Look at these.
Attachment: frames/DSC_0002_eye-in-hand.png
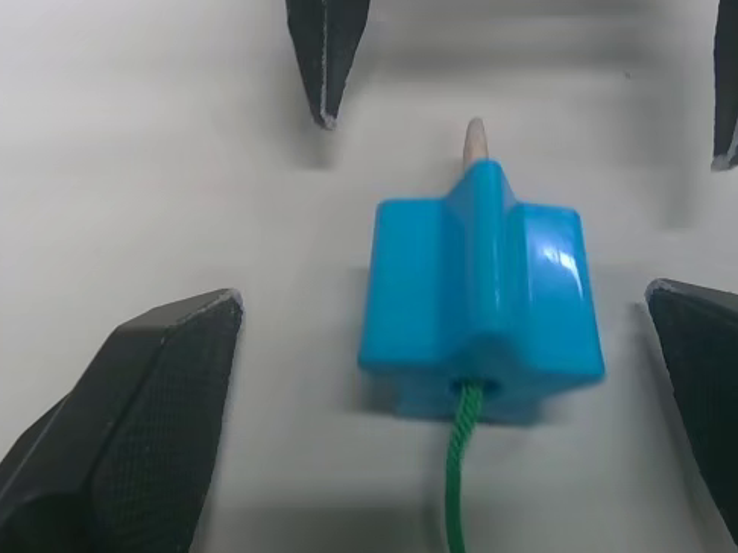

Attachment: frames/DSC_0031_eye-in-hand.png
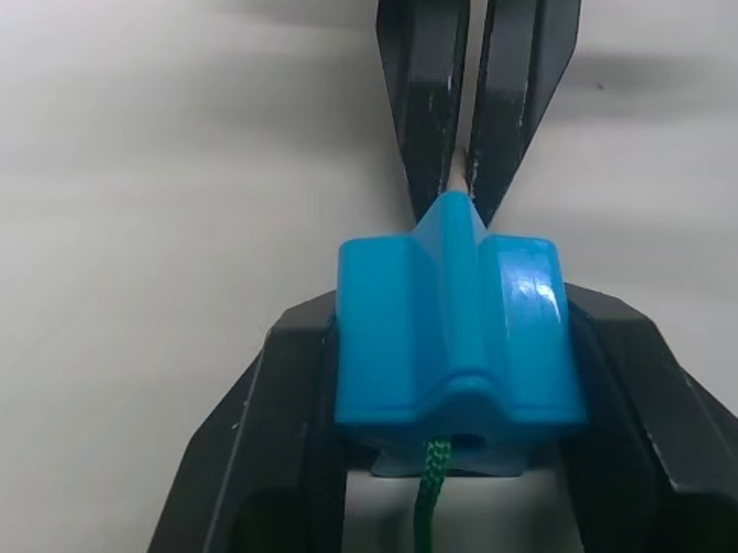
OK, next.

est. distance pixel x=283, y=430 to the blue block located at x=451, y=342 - 0.8 inches
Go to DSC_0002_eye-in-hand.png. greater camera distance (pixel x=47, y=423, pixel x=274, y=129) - Pixel x=274, y=129
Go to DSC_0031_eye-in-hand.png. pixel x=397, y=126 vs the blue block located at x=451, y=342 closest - The blue block located at x=451, y=342
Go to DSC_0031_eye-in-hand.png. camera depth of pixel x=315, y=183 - 4.6 inches
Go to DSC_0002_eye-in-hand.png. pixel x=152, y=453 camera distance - 2.7 inches
